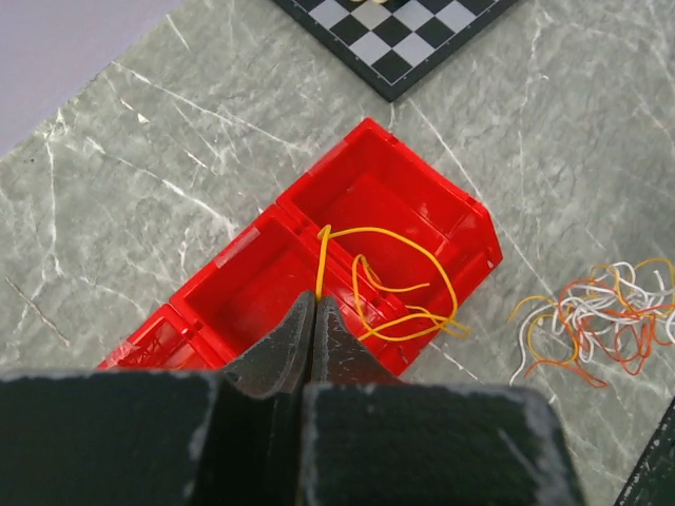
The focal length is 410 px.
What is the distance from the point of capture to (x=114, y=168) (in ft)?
1.502

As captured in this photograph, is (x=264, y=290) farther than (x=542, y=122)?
No

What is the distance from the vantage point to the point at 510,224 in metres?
0.432

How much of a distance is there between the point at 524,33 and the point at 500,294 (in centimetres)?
33.3

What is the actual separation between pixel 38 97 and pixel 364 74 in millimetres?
369

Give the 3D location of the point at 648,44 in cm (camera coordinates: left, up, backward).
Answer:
(-37.8, 25.6, -49.6)

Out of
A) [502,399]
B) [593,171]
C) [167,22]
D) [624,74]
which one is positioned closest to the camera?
[502,399]

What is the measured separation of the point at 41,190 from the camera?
451 mm

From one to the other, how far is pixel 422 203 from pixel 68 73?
43.1 cm

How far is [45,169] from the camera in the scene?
1.505 ft

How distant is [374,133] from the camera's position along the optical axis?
14.82 inches

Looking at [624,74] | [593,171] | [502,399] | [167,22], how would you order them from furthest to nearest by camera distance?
[167,22], [624,74], [593,171], [502,399]

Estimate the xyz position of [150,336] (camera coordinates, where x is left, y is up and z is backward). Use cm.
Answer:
(14.9, -6.5, -33.0)

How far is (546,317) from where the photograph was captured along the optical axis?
15.88 inches

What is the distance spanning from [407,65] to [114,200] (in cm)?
35.9

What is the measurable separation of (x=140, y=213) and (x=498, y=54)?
455mm

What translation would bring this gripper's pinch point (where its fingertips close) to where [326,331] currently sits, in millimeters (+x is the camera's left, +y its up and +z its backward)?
(-3, -2, 43)

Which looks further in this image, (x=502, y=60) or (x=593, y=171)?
(x=502, y=60)

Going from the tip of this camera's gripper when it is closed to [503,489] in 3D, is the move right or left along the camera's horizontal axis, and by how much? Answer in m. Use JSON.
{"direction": "right", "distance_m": 0.018}

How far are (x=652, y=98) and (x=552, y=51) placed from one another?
0.126m

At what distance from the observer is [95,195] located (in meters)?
0.448

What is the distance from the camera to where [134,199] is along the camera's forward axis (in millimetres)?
446

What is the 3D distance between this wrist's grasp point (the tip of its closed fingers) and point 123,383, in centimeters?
11.6

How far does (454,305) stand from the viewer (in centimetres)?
36.5

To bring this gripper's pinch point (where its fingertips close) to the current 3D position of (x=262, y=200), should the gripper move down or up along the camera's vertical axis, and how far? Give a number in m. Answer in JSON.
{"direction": "up", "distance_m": 0.076}

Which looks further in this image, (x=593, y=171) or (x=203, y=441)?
(x=593, y=171)

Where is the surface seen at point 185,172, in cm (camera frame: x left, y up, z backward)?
(16.7, 9.2, -45.5)
